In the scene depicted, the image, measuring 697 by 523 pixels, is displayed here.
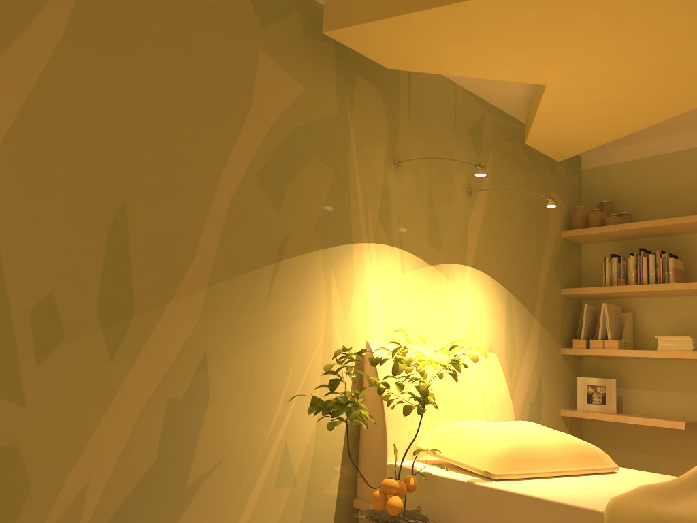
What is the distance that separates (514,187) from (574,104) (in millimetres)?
806

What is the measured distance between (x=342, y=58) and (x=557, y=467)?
2.03 m

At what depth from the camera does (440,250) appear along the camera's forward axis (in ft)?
10.6

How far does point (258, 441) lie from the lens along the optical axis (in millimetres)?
2352

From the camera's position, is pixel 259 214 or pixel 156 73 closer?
pixel 156 73

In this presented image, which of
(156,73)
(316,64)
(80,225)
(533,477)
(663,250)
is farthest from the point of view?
(663,250)

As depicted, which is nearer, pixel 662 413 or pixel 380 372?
pixel 380 372

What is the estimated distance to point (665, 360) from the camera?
151 inches

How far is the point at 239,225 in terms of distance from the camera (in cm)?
237

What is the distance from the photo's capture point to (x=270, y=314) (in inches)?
96.0

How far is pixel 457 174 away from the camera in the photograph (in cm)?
339

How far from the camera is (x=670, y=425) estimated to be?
3.48m

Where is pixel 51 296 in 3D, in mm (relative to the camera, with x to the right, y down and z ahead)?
(-923, 109, 1876)

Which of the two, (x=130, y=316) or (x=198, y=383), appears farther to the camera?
(x=198, y=383)

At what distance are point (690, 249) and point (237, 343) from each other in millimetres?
3029

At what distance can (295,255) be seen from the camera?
100 inches

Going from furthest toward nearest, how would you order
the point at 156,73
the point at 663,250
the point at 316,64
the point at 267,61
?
1. the point at 663,250
2. the point at 316,64
3. the point at 267,61
4. the point at 156,73

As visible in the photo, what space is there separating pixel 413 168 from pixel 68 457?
80.9 inches

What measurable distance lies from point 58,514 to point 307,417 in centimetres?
99

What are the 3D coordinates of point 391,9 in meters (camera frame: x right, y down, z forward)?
(0.17, -1.01, 2.42)

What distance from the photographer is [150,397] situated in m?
2.07

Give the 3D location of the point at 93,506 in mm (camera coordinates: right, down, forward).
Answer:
(-808, 776, 1913)

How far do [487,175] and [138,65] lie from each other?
7.08ft
